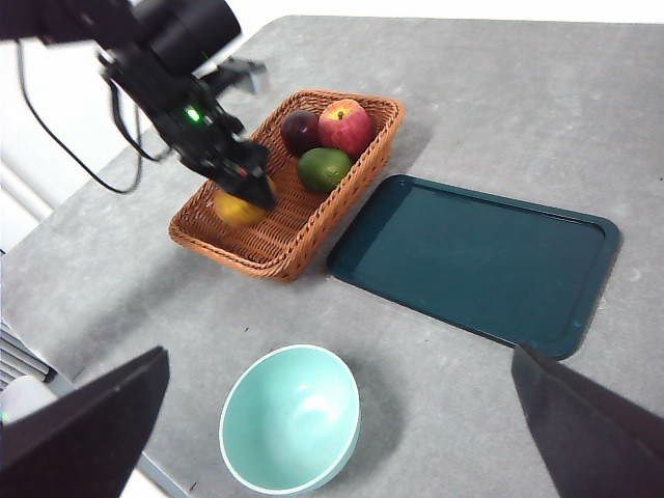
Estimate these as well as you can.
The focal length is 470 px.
**Question:** As seen in the photo, which lies farther from the camera: the bowl @ (x=288, y=425) or the green fruit @ (x=324, y=166)?
**Answer:** green fruit

**Question:** Is the dark teal tray nearer to the camera than the dark purple fruit @ (x=298, y=127), or the other way round?
**Answer:** dark teal tray

**Question:** What's the span of the dark teal tray along its longest direction? (Unit: millimetres)
**Answer:** 267

